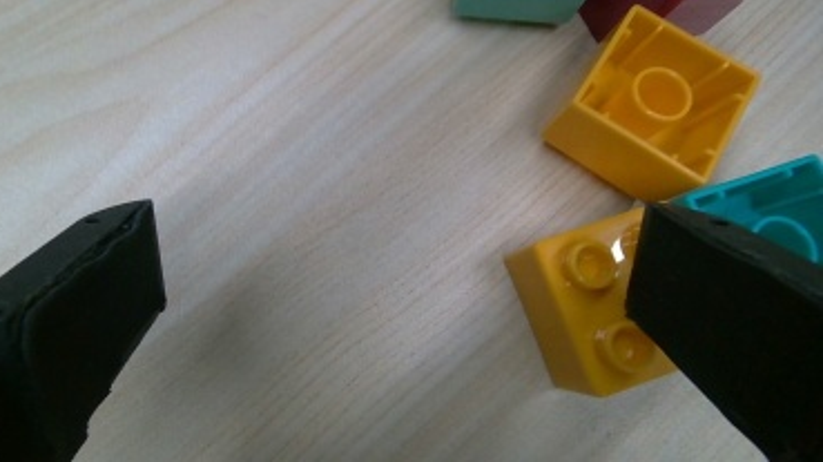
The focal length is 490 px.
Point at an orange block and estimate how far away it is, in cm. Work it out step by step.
Position in the image: (643, 128)
Opposite edges: (611, 182), (693, 38)
Apparent size = √((693 − 611)² + (182 − 38)²) = 166 px
Physical size ≈ 3.6 cm
Distance from the camera = focal length × physical size / apparent size = 490 × 3.6 / 166 = 10.6 cm
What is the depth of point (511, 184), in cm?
12.3
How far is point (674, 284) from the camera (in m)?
0.075
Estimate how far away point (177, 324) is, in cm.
11.2
